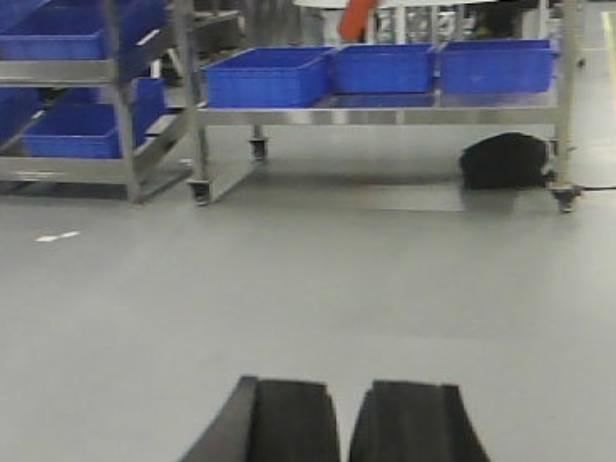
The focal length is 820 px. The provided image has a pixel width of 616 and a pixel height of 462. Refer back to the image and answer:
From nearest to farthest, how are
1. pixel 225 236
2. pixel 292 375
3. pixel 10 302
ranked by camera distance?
pixel 292 375 < pixel 10 302 < pixel 225 236

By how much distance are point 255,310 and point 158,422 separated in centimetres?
56.0

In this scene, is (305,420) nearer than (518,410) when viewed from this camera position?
Yes

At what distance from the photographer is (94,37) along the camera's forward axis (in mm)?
3120

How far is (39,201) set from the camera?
3.400 meters

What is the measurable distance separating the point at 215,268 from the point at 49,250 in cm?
65.4

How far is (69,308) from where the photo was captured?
2386mm

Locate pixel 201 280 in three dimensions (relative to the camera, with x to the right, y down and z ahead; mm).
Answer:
(-323, 151, 2508)

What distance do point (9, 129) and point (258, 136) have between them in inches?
43.36

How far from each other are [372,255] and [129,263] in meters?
0.785

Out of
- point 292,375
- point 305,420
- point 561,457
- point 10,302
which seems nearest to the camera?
point 305,420

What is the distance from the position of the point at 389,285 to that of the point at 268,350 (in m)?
0.482

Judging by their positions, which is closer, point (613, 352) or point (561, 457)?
point (561, 457)

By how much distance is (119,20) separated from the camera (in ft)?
10.799

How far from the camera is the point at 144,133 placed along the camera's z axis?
3557mm

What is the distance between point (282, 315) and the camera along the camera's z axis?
7.397 feet

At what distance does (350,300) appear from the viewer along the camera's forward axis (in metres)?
2.307

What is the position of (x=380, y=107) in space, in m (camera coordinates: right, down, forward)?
(0.260, -0.439, 2.955)

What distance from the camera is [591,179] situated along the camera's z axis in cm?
316.6

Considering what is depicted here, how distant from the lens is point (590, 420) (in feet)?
5.581

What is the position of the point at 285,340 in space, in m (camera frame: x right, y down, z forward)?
(-0.058, 0.283, 2.114)

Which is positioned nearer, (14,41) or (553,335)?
(553,335)

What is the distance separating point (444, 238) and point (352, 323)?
2.188 ft
